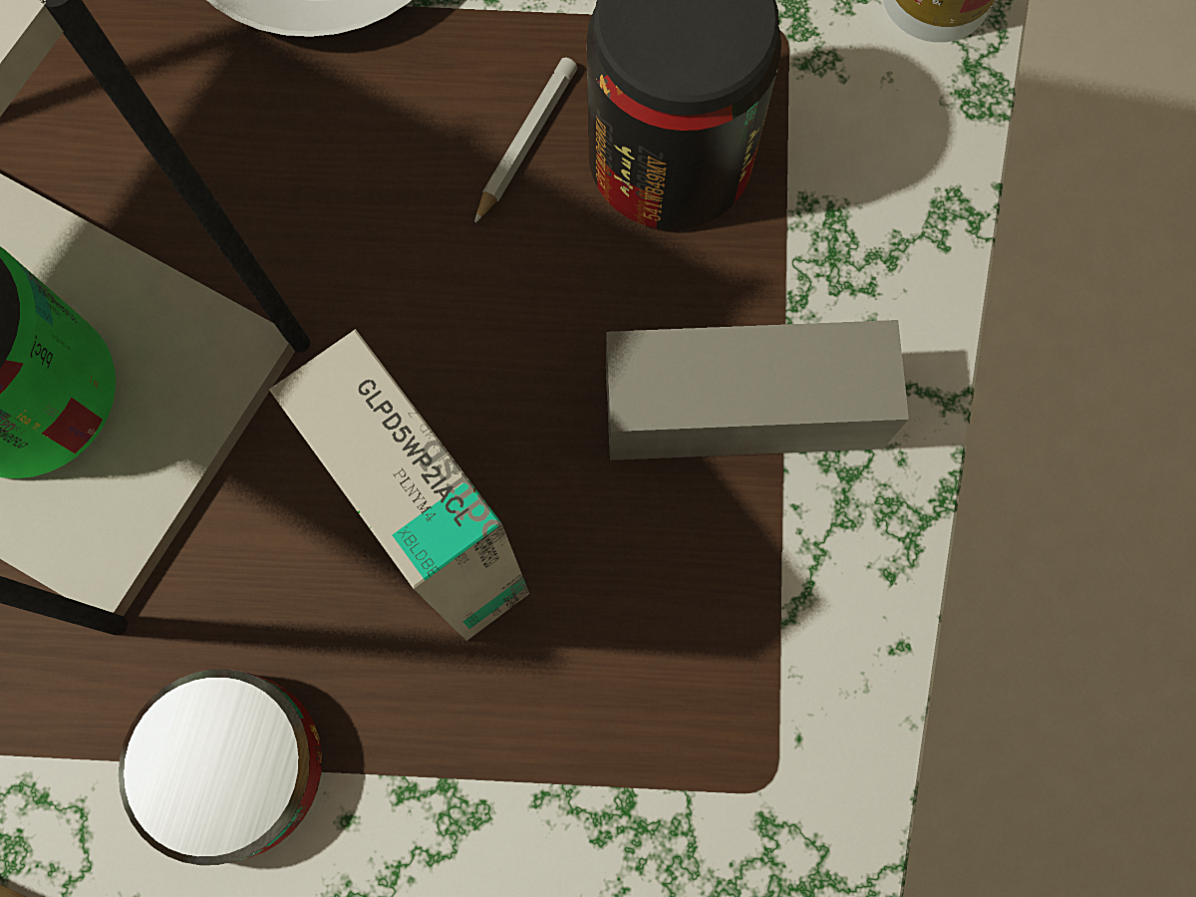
Question: Which of these two is further from the camera: the box at 404,484, the point at 213,830? Tell me briefly.
Answer: Farther: the point at 213,830

Question: Report the depth value at the pencil at 526,136. Tell me briefly.
Answer: Approximately 666mm.

Question: More than 400mm between the camera and the point at 131,533? (Y/N)
Answer: Y

Question: From where this photo was taken, how far away is the block at 754,390? Tell me briefly.
Answer: Somewhere near 584mm.

Question: How far into the scene is the can at 219,766, counting from the camera? Tell me briefly.
Answer: 562mm.

Question: From where this photo was taken, how far away is the point at 512,448? Tell me briefly.
Answer: Roughly 634mm from the viewpoint.

Question: Looking at this photo, what's the depth of the point at 453,550? Tell me briefly.
Answer: About 438mm.

